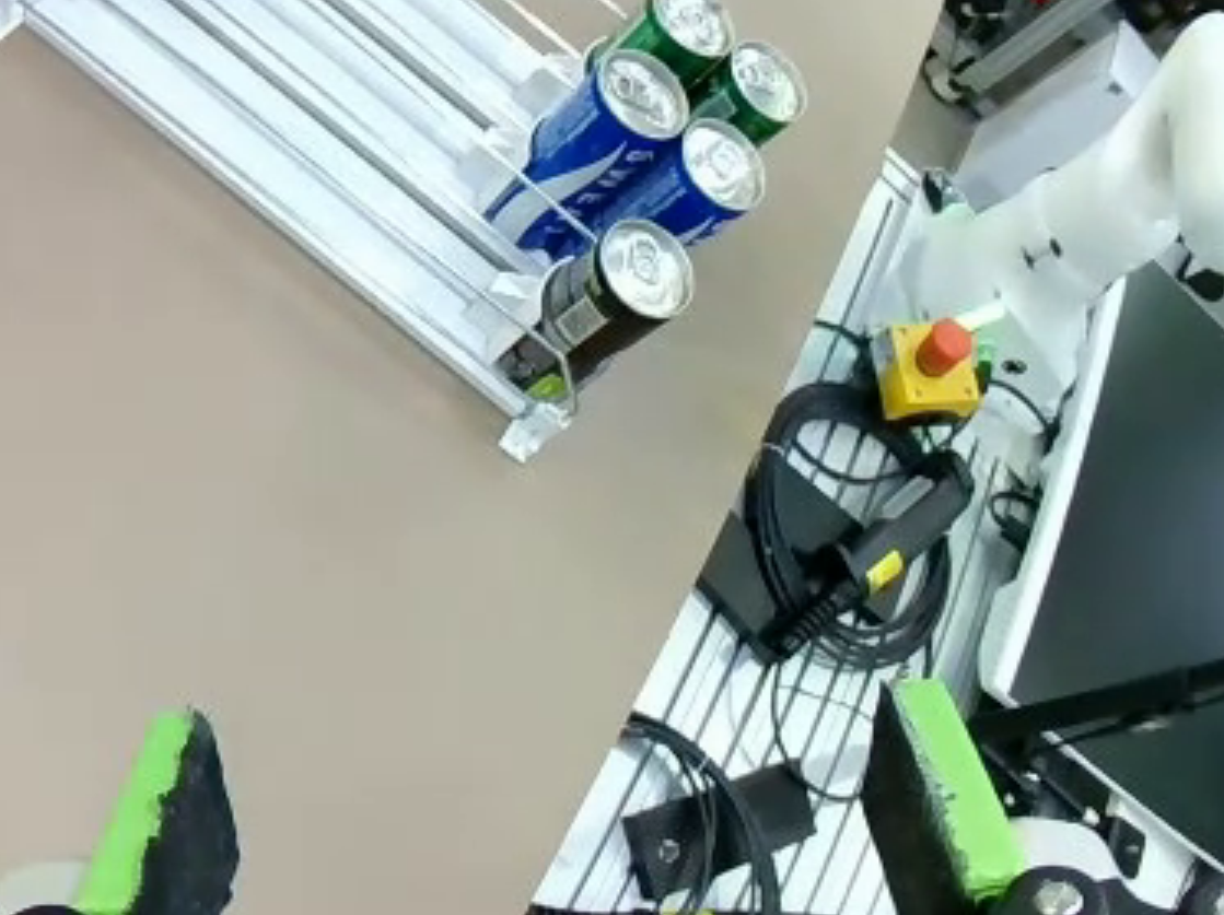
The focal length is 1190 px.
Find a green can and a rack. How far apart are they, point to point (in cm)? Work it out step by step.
Green can: at (756, 90), depth ~ 60.3 cm
Rack: at (352, 96), depth ~ 65.6 cm
Offset across the image ~ 21.8 cm
Depth offset = 65.6 - 60.3 = 5.3 cm
Distance = sqrt(offset across the image**2 + depth offset**2) = sqrt(21.8**2 + 5.3**2) = 22.4 cm
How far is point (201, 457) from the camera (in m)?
0.557
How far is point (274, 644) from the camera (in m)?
0.543
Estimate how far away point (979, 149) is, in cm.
240.4
